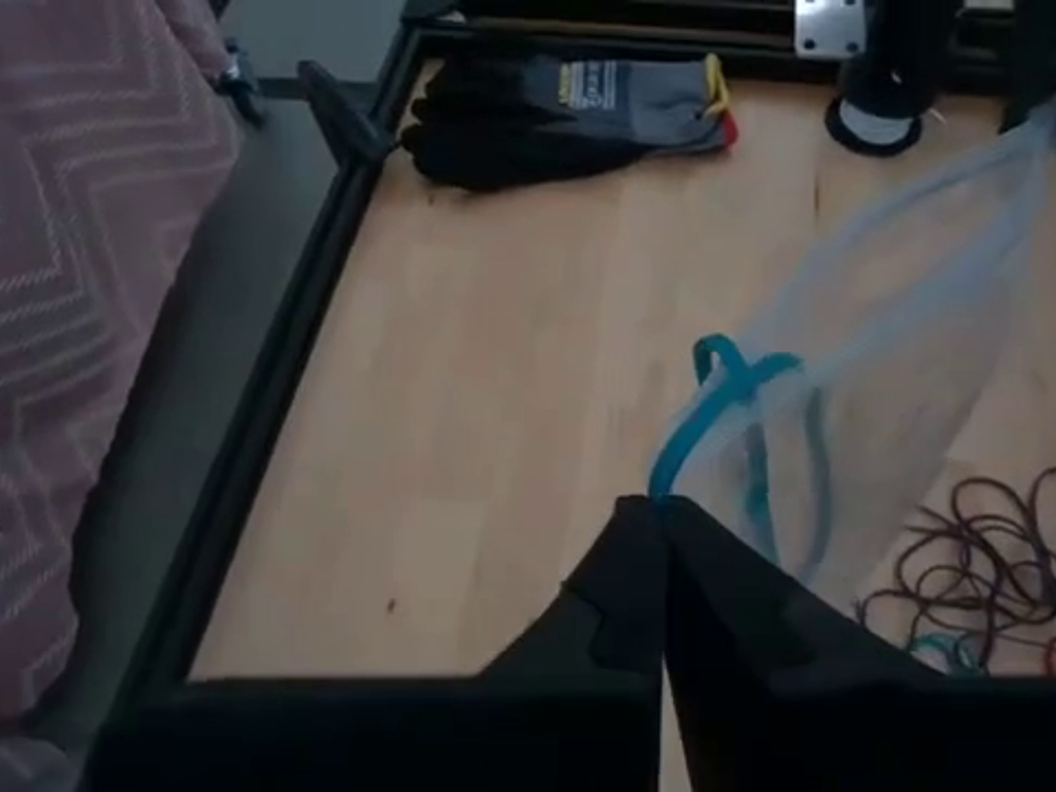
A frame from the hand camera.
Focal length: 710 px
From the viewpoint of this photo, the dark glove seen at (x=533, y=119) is 0.488 m away.
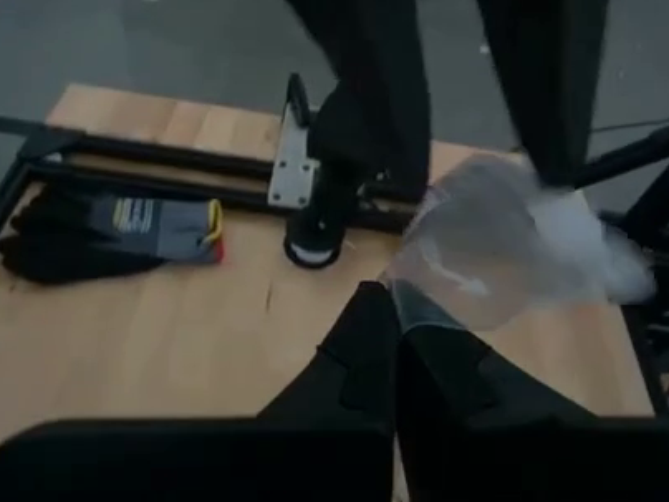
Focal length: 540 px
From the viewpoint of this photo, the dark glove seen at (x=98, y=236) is 0.572 m away.
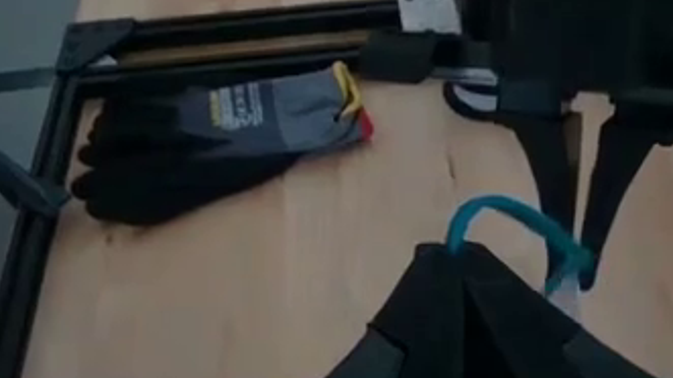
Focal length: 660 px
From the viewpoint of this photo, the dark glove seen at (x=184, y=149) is 0.503 m away.
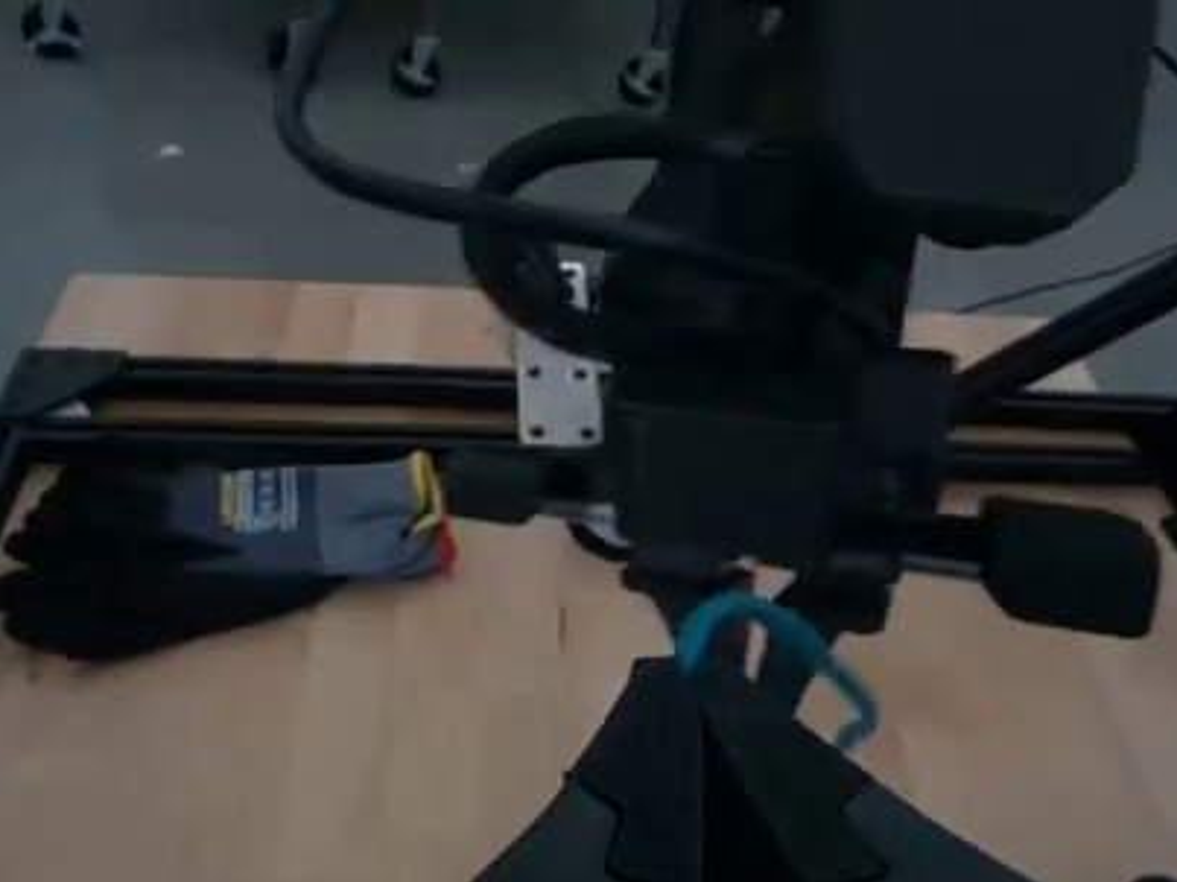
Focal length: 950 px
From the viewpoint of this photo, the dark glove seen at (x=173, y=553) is 0.486 m away.
